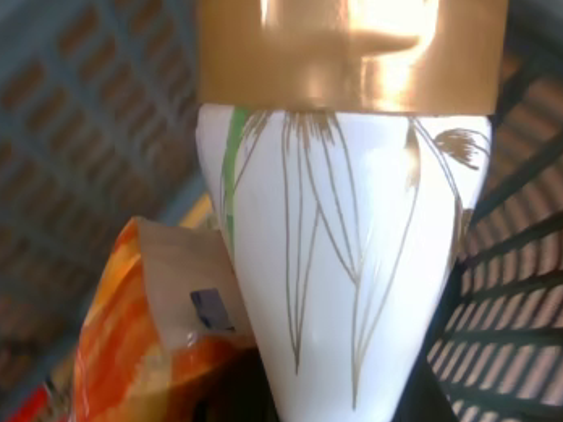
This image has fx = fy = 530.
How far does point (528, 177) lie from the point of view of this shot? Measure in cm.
~27.7 cm
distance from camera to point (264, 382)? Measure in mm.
~74 mm
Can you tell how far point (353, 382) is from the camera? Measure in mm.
~66 mm
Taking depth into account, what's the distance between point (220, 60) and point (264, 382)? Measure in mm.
~44 mm
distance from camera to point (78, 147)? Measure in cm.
~29.0 cm
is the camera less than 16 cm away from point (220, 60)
yes
